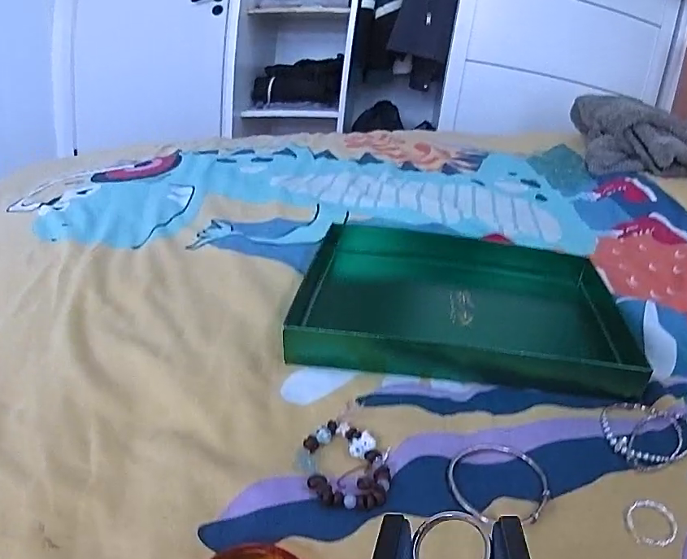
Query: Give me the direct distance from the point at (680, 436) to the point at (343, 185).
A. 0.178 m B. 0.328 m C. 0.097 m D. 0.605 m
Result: D
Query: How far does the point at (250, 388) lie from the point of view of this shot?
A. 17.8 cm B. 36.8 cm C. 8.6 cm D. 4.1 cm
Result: B
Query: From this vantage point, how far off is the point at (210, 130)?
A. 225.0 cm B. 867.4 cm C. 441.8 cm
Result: A
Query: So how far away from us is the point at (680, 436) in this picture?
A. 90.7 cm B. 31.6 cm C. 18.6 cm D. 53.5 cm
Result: B
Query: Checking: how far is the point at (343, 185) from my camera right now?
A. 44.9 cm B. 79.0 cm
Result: B
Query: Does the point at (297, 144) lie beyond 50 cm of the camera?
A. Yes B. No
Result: A
